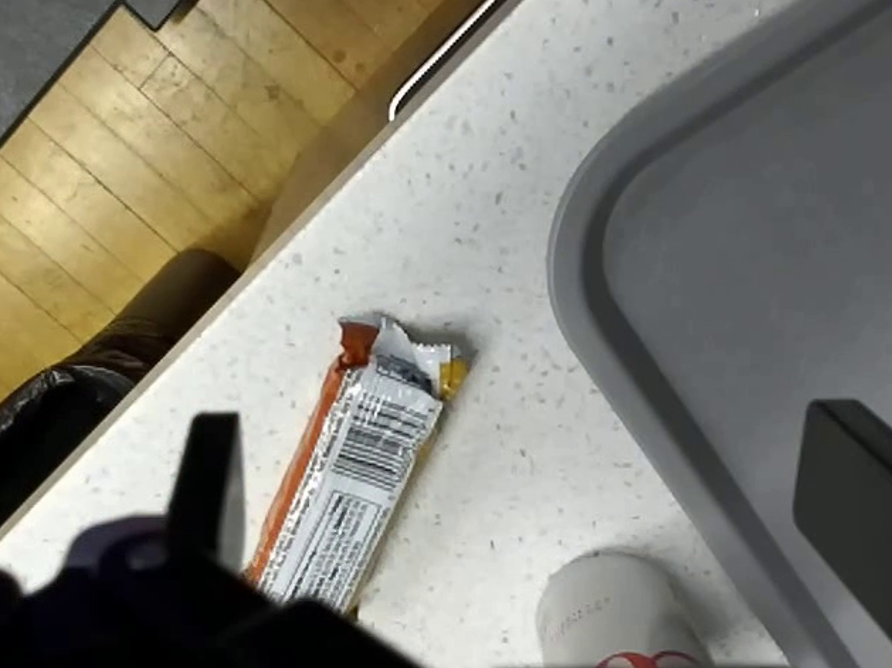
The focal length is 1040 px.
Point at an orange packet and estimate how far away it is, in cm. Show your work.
Position in the image: (353, 475)
Endpoints: (299, 445), (406, 486)
Size in the image = √((406 - 299)² + (486 - 445)²) = 115 px
Actual size ≈ 4.0 cm
Depth = focal length × actual size / size in the image = 1040 × 4.0 / 115 = 36.2 cm
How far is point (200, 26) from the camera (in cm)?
117.8
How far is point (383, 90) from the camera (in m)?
1.143
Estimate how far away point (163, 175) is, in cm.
124.1
